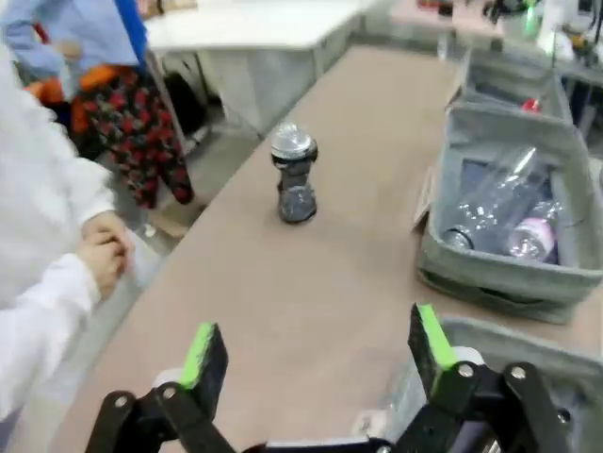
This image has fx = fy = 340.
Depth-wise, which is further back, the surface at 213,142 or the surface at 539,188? The more distant is the surface at 213,142.
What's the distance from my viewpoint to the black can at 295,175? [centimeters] I'd estimate 41.4 centimetres.
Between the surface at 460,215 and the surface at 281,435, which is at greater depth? the surface at 460,215
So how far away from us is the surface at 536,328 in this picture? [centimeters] Depth: 32.9 centimetres.
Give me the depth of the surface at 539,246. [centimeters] Looks like 33.3 centimetres.
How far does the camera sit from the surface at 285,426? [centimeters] Looks like 30.1 centimetres.
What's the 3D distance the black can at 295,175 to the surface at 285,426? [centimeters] Just about 28.5 centimetres.
